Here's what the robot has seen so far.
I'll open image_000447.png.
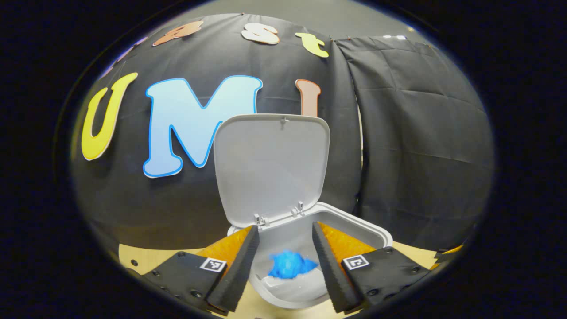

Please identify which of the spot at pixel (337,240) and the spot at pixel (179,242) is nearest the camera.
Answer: Pretty sure it's the spot at pixel (337,240).
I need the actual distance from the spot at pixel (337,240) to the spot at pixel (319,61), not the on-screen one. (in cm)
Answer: The distance is about 82.0cm.
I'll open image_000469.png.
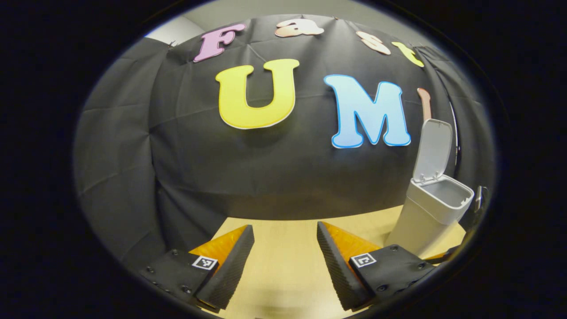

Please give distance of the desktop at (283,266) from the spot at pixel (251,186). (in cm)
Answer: ~36.8cm
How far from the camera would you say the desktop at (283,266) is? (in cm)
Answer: Depth: 34.6cm.
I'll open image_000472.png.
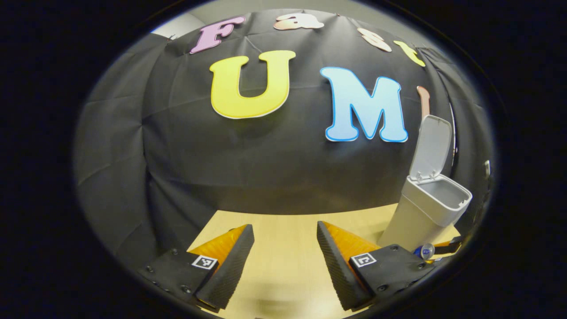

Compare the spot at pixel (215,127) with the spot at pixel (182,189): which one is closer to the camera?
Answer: The spot at pixel (215,127), I think.
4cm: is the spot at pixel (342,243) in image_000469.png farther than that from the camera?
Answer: yes
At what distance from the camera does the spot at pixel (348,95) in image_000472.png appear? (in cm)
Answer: Roughly 41.8cm.
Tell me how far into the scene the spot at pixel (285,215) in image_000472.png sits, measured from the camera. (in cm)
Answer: The camera is 59.3cm from the spot at pixel (285,215) in image_000472.png.
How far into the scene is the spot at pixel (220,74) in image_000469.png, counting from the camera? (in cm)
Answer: Approximately 44.0cm.
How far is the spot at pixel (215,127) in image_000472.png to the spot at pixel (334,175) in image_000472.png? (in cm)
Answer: roughly 49.7cm
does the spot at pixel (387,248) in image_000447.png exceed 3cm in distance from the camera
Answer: yes
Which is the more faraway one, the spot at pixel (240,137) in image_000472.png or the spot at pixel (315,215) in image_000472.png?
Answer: I think the spot at pixel (315,215) in image_000472.png.
